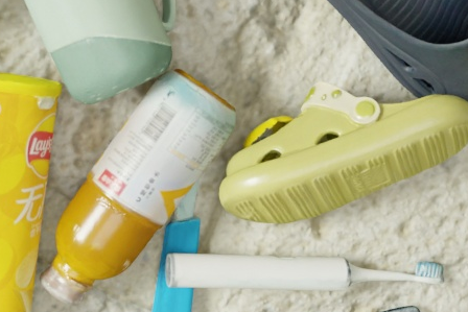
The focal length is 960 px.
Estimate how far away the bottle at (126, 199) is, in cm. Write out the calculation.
Edge pixels: (206, 87), (55, 297)
True size: about 19.2 cm
Size in pixels = sqrt((206 - 55)^2 + (297 - 87)^2) = 259 px
Distance = focal length * true size / size in pixels = 960 * 19.2 / 259 = 71.2 cm
